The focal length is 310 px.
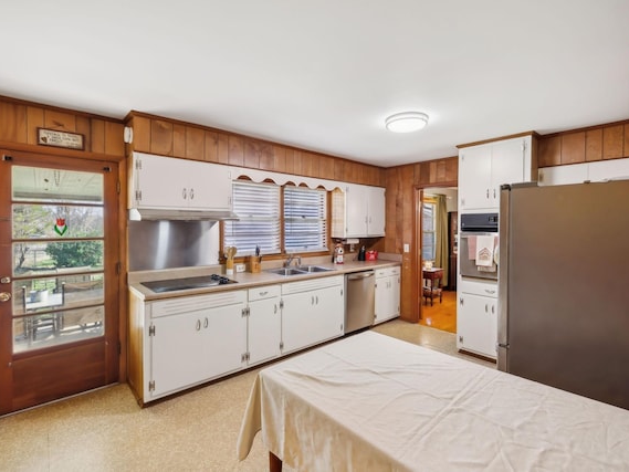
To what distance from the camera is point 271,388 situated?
4.88 ft

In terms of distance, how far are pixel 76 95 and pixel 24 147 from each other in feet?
2.06

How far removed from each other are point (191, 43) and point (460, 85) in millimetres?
1810

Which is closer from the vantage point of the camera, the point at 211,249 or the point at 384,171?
the point at 211,249

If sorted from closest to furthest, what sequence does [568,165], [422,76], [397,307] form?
[422,76]
[568,165]
[397,307]

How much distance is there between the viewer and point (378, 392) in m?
1.36

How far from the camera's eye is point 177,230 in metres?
3.22

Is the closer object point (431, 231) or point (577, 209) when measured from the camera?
point (577, 209)

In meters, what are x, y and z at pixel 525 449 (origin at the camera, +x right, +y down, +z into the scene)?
(0.68, 0.69, 1.02)

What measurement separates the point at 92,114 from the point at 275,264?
8.21 ft

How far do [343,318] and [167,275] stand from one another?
2.25 metres

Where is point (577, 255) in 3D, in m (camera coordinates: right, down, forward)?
(1.39, 0.11, 1.66)

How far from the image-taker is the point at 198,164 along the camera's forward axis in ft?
10.1

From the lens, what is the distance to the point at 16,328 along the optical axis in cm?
247

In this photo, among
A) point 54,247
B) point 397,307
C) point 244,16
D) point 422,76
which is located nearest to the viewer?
point 244,16

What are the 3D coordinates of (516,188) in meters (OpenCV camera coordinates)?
(1.21, -0.28, 1.88)

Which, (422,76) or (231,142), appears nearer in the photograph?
(422,76)

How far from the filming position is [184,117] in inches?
113

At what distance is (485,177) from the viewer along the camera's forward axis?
361cm

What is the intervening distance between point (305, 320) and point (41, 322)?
2.50 meters

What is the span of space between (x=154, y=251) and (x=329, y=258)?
8.33 ft

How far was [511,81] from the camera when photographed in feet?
7.14

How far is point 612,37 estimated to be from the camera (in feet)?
5.52
